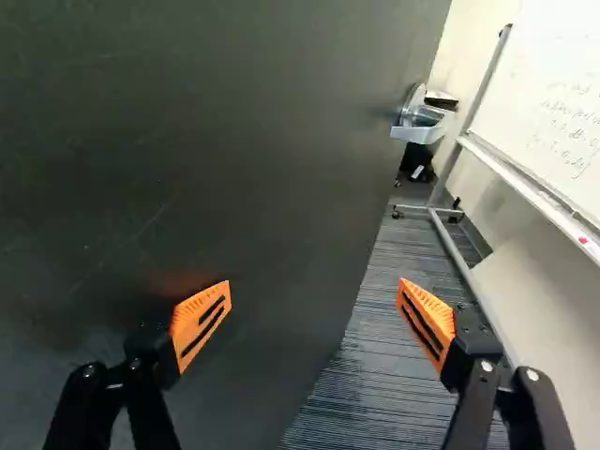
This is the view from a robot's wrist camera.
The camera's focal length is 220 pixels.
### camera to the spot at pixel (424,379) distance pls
96.5 centimetres, roughly.

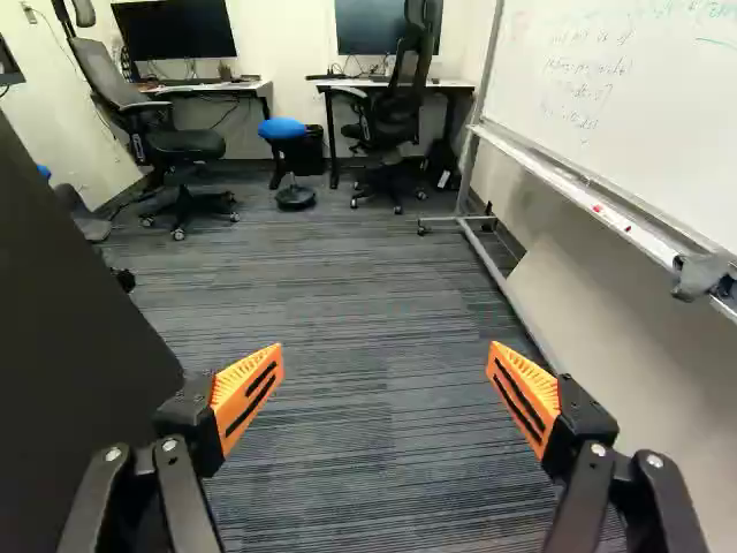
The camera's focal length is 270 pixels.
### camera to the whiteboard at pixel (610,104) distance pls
73.2 centimetres, roughly.

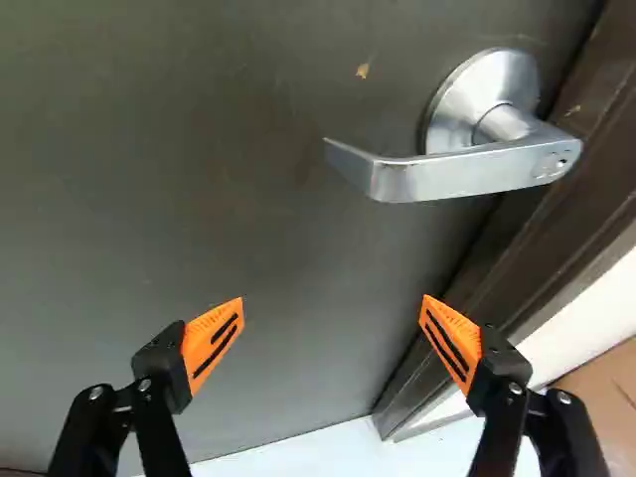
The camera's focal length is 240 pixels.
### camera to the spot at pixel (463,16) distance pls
12.9 centimetres, roughly.

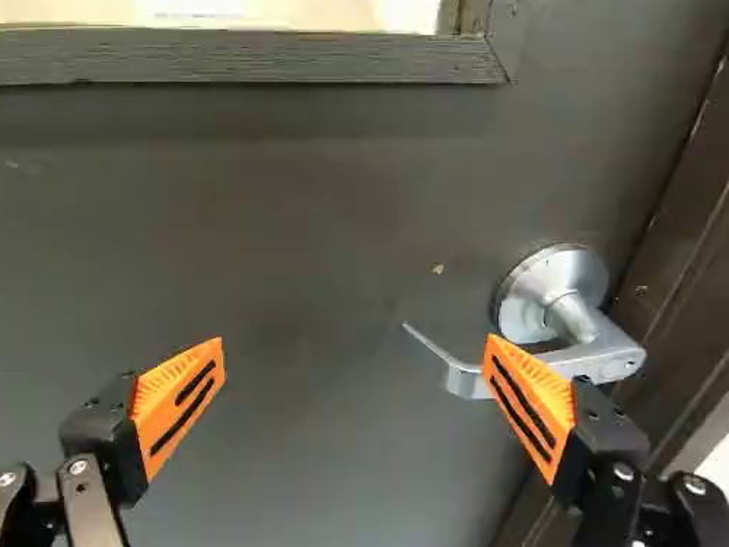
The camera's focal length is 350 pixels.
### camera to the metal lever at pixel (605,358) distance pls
20.9 centimetres, roughly.

